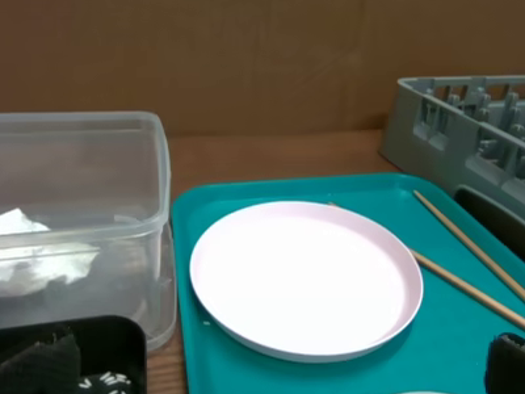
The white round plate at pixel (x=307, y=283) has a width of 18 centimetres.
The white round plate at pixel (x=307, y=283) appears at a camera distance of 36 centimetres.
